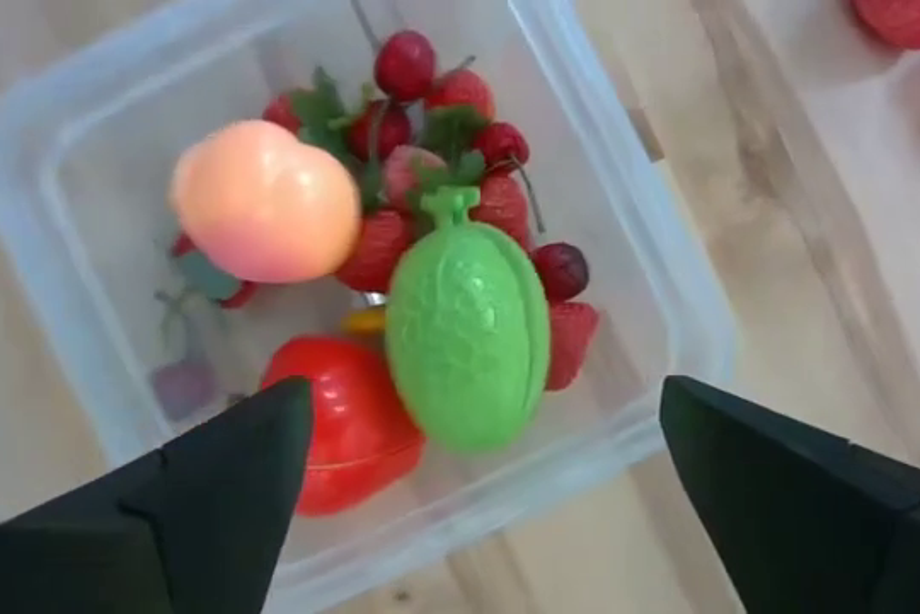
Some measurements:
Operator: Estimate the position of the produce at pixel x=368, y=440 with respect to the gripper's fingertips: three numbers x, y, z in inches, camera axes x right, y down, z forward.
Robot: [-1.4, 0.9, 2.5]
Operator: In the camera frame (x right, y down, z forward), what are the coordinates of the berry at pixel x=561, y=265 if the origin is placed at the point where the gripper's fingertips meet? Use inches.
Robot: [1.1, -1.3, 3.4]
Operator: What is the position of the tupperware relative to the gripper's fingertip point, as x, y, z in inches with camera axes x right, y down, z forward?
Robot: [-6.2, -3.6, 4.5]
